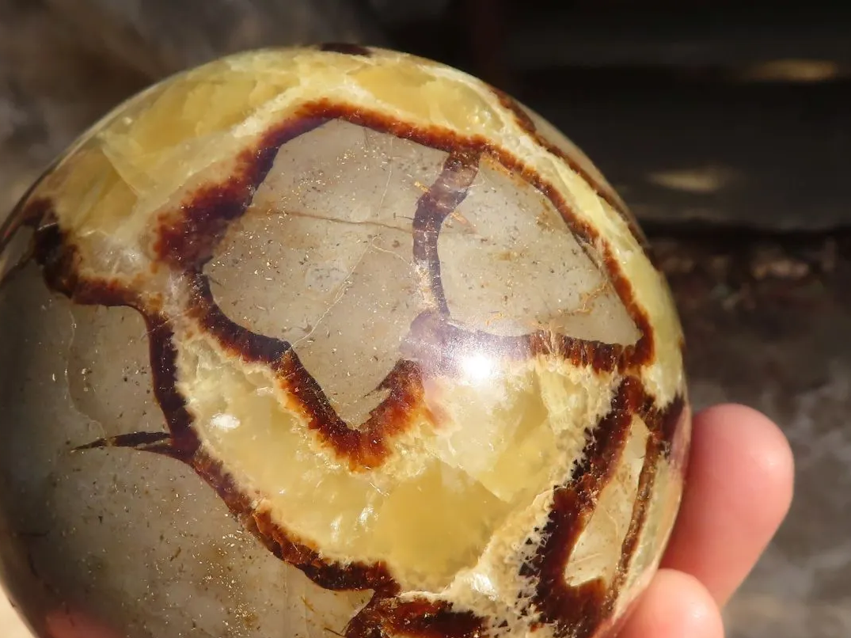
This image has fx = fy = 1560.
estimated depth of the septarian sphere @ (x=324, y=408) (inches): 7.0
